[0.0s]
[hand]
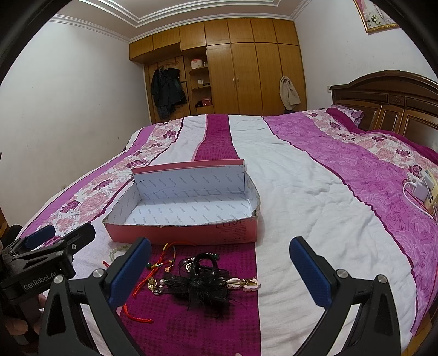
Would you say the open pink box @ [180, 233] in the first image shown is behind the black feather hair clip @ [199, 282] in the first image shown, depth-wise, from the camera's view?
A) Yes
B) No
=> A)
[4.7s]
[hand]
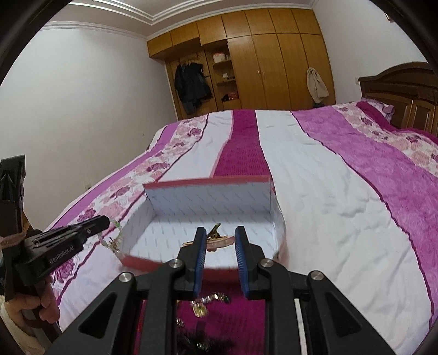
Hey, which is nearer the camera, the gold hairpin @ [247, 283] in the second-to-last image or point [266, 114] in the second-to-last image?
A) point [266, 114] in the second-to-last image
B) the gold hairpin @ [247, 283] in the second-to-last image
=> B)
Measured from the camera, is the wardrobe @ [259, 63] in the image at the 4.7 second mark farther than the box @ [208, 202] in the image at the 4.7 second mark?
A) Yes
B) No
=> A)
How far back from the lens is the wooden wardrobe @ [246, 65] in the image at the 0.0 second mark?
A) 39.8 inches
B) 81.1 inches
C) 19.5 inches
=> B)
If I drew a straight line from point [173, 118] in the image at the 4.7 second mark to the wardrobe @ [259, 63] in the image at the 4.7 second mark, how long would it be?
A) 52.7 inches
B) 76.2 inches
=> B)
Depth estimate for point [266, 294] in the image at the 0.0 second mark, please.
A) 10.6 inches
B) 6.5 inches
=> B)
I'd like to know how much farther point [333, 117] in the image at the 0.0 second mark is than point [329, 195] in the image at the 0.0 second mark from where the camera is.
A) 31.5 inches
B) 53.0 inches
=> A)
